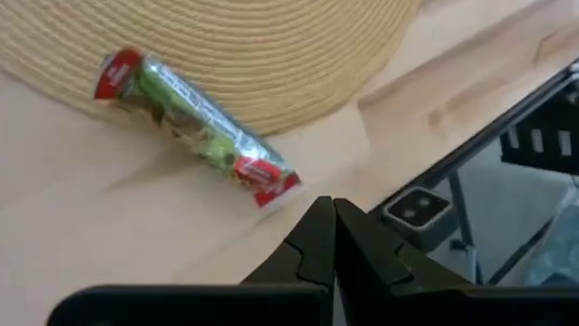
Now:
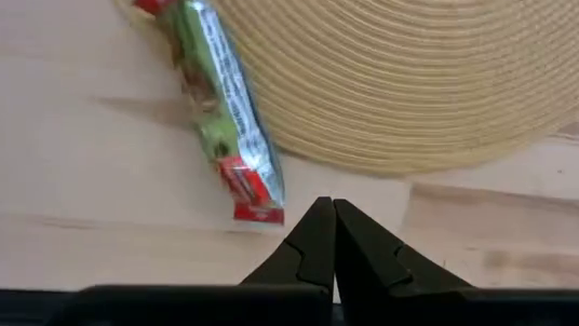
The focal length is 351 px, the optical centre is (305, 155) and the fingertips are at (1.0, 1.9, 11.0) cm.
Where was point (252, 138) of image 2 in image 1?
[242, 139]
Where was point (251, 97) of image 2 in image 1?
[222, 111]
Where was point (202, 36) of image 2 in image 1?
[169, 87]
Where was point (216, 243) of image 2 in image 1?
[256, 235]
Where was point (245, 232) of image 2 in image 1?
[271, 213]
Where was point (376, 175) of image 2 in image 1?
[330, 111]
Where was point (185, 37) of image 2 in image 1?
[157, 95]
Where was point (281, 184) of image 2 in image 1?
[279, 156]
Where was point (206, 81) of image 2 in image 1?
[190, 117]
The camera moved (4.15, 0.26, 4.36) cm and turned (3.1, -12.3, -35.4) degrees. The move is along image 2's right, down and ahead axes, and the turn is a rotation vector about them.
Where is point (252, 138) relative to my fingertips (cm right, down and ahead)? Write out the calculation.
Match in image 1: (242, 139)
Lens distortion: small
With the camera's turn undone = (242, 139) rotated by (-3.1, 12.3, 35.4) degrees = (328, 146)
Disparity in x = 328 - 252 = 76 px
Pixels from centre = 328 - 305 = 23 px
Depth = (focal length * move right - pixels from centre * move ahead) / disparity = (351 * 4.15 - 23 * 4.36) / 76 = (1456.65 - 100.28) / 76 = 1356.37 / 76 = 17.8 cm
Right of the camera = (x - centre x) * depth / focal length = (252 - 305) * 17.8 / 351 = -2.7 cm
Down from the camera = (y - centre y) * depth / focal length = (138 - 155) * 17.8 / 351 = -0.9 cm
From the fingertips = (right, down, depth) - fingertips = (-2.7, -0.9, 17.8) - (1.0, 1.9, 11.0) = (-3.7, -2.8, 6.8) cm
Between the fingers? no
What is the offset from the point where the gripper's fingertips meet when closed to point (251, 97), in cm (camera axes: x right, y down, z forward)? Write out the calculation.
Match in image 1: (222, 111)
Lens distortion: small
With the camera's turn undone = (222, 111) rotated by (-3.1, 12.3, 35.4) degrees = (328, 113)
Disparity in x = 328 - 251 = 77 px
Pixels from centre = 328 - 305 = 23 px
Depth = (focal length * move right - pixels from centre * move ahead) / disparity = (351 * 4.15 - 23 * 4.36) / 77 = (1456.65 - 100.28) / 77 = 1356.37 / 77 = 17.6 cm
Right of the camera = (x - centre x) * depth / focal length = (251 - 305) * 17.6 / 351 = -2.7 cm
Down from the camera = (y - centre y) * depth / focal length = (97 - 155) * 17.6 / 351 = -2.9 cm
From the fingertips = (right, down, depth) - fingertips = (-2.7, -2.9, 17.6) - (1.0, 1.9, 11.0) = (-3.7, -4.8, 6.6) cm
Between the fingers? no
